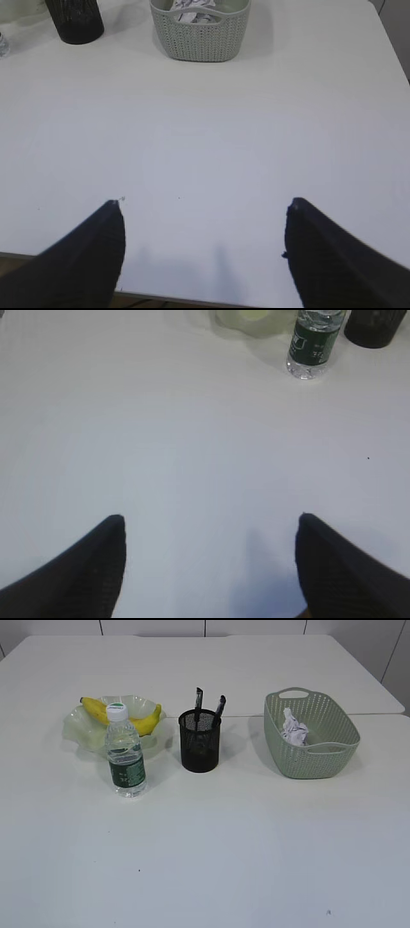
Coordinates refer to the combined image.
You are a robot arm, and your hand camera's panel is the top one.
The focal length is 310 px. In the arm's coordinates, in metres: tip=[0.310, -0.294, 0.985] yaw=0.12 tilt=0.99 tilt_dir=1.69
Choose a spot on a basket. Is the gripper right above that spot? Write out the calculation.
Basket: pixel (199, 29)
Going straight down, the gripper lands at: (201, 290)
Error right in the image ≈ 0.001 m
Error up in the image ≈ 0.344 m
Image right, in the arm's axes = (cos(yaw), sin(yaw)) = (cos(0.12), sin(0.12)) = (0.993, 0.120)
Image up, in the arm's axes = (-sin(yaw), cos(yaw)) = (-0.120, 0.993)
Move = error right · image right + error up · image up = 0.001 · (0.993, 0.120) + 0.344 · (-0.120, 0.993) = (-0.040, 0.342) m
Goal = tip + move = (0.310, -0.294) + (-0.040, 0.342) = (0.270, 0.048) m
Distance to move = √((-0.040)² + 0.342²) = 0.344 m
Lined up (within 0.02 m)? 0.344 ≥ 0.02, so no
